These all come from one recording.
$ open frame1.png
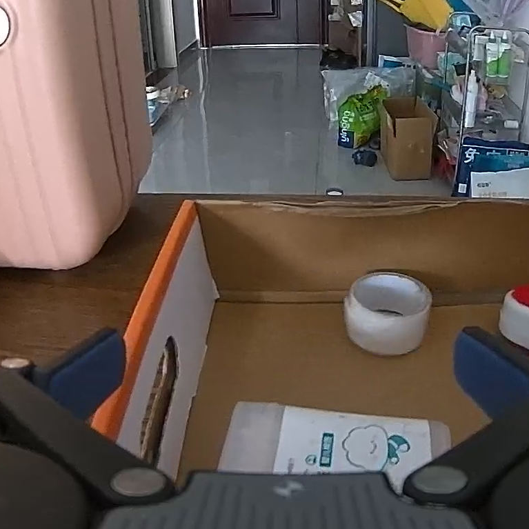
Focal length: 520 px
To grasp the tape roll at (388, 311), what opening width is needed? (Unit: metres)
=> 0.047
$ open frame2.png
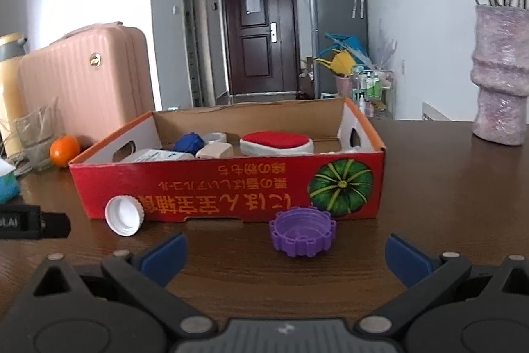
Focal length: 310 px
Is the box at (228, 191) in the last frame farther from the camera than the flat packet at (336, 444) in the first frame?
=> Yes
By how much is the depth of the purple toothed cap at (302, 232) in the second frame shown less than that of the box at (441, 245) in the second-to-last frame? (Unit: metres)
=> 0.044
